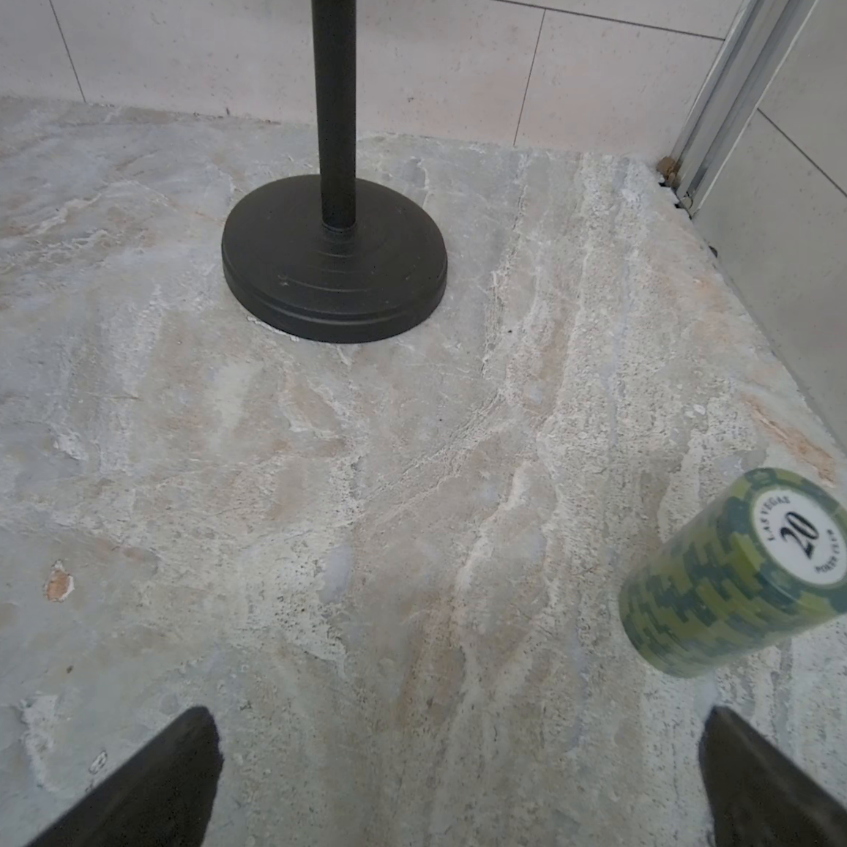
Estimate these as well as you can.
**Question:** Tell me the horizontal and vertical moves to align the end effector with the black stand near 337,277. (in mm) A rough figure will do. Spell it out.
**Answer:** fifty-seven millimetres left; fifty millimetres up

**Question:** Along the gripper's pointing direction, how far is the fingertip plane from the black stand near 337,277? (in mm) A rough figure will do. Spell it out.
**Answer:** one hundred eighty-seven millimetres

